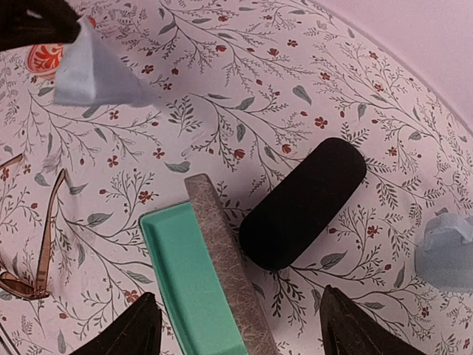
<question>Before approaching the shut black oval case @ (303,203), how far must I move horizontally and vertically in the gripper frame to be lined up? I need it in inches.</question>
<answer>right: 2.3 in; down: 1.1 in</answer>
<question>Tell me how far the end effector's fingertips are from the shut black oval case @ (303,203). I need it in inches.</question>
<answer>5.6 in</answer>
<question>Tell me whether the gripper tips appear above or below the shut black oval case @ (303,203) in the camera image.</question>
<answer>below</answer>
